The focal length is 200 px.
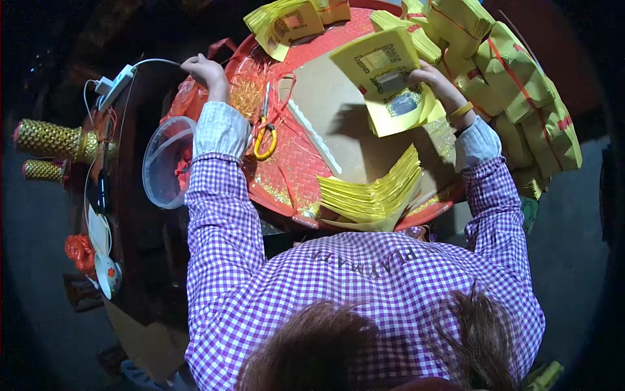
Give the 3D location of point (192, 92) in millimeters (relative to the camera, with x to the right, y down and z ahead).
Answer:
(-308, -271, 417)

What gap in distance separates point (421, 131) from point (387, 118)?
15.1 centimetres

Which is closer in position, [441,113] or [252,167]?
[441,113]

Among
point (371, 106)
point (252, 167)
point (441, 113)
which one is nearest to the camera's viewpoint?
point (441, 113)

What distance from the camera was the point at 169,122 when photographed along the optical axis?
39.9cm

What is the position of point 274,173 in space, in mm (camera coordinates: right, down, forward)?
(-78, -52, 469)

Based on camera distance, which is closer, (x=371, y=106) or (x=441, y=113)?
(x=441, y=113)

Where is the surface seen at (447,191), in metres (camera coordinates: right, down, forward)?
(0.317, -0.007, 0.377)

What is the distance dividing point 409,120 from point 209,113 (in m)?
0.347

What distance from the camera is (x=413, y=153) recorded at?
0.282m

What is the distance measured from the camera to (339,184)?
0.302 meters

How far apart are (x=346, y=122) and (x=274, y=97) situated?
0.660 ft

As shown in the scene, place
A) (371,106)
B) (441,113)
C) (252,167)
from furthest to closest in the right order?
(252,167), (371,106), (441,113)

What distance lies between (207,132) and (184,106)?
0.755 feet

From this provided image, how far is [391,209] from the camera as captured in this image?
11.01 inches

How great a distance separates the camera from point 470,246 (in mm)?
265

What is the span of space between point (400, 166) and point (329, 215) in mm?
196

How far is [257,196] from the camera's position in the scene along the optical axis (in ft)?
1.380

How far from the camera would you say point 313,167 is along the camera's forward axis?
454 millimetres

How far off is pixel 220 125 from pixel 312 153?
0.219 meters

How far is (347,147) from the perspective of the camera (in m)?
0.428

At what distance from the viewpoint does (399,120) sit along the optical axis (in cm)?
30.5

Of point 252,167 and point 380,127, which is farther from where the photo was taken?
point 252,167
